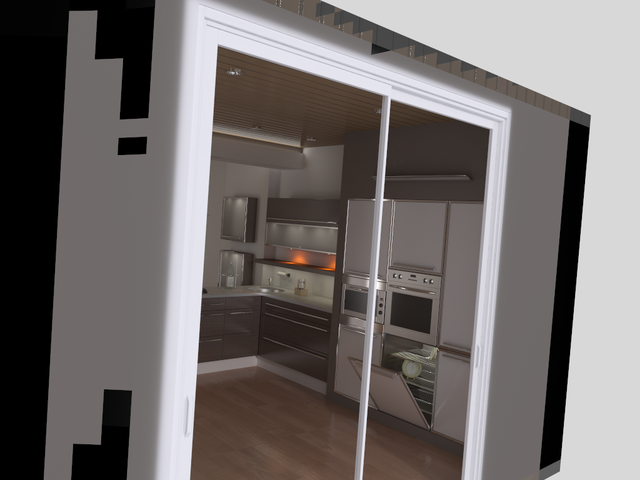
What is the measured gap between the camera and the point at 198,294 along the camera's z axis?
2.24m

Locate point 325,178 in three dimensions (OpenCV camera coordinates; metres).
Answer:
(0.06, -0.74, 6.63)

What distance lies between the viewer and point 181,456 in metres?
2.24

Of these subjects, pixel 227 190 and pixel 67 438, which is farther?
pixel 227 190

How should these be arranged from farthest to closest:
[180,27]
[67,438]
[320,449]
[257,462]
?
[320,449] > [257,462] > [180,27] > [67,438]

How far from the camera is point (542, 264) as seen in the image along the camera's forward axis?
408 centimetres

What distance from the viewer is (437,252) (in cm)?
467

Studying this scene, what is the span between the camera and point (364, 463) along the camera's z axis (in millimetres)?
4191

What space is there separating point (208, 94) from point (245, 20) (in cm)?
35

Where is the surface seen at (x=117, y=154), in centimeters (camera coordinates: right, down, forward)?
(-71, -30, 195)

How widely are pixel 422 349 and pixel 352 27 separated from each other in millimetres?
3564

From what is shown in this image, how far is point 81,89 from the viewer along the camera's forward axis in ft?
6.09

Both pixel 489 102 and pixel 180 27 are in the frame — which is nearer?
pixel 180 27

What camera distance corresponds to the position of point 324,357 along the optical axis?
573 centimetres

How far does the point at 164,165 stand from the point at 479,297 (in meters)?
2.37

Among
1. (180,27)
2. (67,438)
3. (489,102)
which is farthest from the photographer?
(489,102)

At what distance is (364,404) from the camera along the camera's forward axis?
2.96 metres

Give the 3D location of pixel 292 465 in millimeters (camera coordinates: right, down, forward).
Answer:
(-199, 1656, 4062)

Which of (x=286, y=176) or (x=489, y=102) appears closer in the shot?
(x=489, y=102)

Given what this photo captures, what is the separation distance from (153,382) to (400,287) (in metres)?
3.09

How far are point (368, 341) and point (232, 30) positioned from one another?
1674 mm

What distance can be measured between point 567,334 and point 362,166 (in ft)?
7.65

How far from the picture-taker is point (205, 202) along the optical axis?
7.31ft
